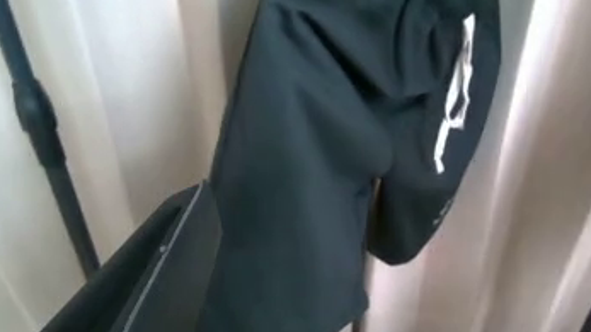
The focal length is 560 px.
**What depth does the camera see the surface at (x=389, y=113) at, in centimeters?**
53.7 cm

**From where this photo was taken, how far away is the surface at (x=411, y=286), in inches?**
43.0 in

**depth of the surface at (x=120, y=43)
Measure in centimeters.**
80.3 cm

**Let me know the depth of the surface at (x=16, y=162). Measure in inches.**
37.9 in

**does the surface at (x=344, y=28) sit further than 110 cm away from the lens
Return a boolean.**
false

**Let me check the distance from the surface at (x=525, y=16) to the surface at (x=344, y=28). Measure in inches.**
15.0 in

